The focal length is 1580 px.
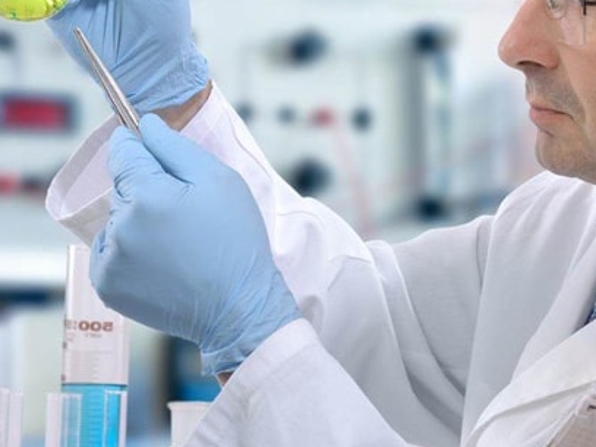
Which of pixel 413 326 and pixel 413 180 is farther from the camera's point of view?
pixel 413 180

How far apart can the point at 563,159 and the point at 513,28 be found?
14cm

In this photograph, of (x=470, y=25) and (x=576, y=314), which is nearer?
(x=576, y=314)

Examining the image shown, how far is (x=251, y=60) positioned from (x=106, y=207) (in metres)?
1.41

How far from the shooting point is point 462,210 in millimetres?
2990

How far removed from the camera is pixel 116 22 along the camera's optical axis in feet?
5.08

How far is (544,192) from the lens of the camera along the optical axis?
67.3 inches

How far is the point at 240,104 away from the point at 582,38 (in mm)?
1515

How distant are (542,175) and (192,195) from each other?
1.80 ft

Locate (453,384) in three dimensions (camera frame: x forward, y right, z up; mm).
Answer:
(1659, 164, -170)

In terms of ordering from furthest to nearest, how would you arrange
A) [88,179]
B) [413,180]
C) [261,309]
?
[413,180] → [88,179] → [261,309]

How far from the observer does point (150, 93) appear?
1.58 metres

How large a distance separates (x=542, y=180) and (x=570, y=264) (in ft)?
0.54

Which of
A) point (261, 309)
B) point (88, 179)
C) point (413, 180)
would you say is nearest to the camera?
point (261, 309)

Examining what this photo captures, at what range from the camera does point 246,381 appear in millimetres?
1210

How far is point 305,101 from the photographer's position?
9.58 feet

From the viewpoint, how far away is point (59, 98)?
2.84 m

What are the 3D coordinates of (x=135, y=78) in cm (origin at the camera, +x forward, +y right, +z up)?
(158, -16, 14)

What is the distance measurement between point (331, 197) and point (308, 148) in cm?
10

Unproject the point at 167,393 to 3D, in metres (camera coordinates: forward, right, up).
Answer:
(2.80, -0.23, -0.30)

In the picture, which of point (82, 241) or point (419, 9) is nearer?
point (82, 241)

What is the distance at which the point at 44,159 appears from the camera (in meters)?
2.83

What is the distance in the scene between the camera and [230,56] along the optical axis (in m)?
2.90
